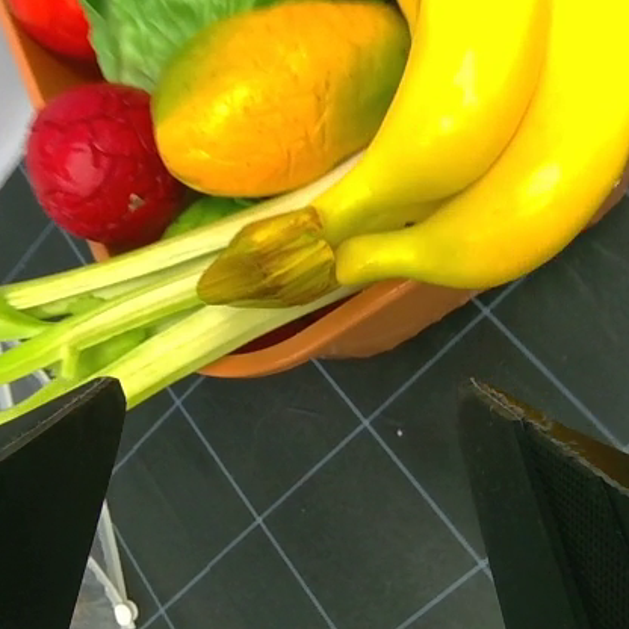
Horizontally speaking, is the lettuce seen at column 191, row 5 between the red fruit seen at column 92, row 156 and the right edge of the image? yes
Swinging the camera right or left: which one points it more away from the red fruit seen at column 92, row 156? right
If I tell the robot to shift its gripper rightward in the camera frame, will that help it reach the lettuce seen at column 191, row 5? no
Calling sorted(objects, key=lambda o: o.y) on pixel coordinates with y pointing down, which is first, the red fruit seen at column 92, row 156 or the lettuce seen at column 191, row 5? the lettuce
